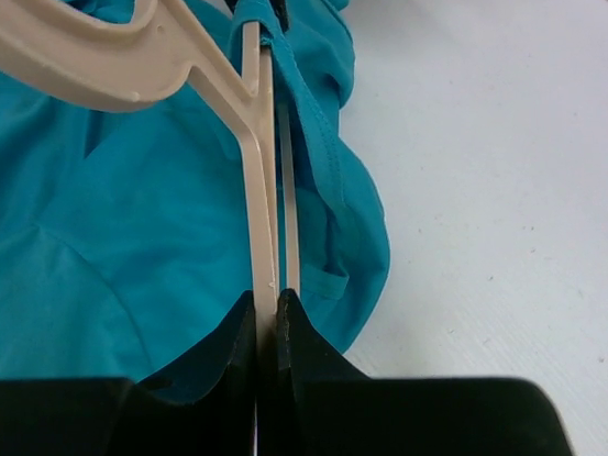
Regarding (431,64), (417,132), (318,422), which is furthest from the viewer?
(431,64)

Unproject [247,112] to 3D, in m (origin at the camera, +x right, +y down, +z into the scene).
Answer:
(-0.017, -0.035, 0.133)

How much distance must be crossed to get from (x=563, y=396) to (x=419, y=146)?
20.5 cm

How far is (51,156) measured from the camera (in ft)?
0.967

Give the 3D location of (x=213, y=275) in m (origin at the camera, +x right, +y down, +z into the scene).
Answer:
(-0.057, 0.030, 0.271)

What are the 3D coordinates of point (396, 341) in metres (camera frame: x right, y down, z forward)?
(0.060, 0.074, 0.282)

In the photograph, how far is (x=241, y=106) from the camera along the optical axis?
0.130 m

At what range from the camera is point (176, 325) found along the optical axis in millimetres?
258

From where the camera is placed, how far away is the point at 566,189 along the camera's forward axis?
356 mm

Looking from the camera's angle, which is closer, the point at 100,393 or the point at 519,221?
the point at 100,393

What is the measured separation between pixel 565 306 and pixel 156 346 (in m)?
0.277

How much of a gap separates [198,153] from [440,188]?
18.5 cm

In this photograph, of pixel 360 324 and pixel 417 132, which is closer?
pixel 360 324

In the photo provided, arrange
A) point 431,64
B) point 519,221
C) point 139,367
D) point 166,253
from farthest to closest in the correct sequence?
point 431,64
point 519,221
point 166,253
point 139,367

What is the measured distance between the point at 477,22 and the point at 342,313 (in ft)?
1.137

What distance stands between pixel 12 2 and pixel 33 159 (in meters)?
0.274

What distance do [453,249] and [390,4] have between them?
267 mm

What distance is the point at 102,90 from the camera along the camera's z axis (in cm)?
7.4

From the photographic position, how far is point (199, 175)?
0.953 feet

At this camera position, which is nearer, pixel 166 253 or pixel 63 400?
pixel 63 400

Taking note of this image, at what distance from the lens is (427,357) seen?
27.9 cm

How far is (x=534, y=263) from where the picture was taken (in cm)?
32.1

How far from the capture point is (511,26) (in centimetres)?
44.4
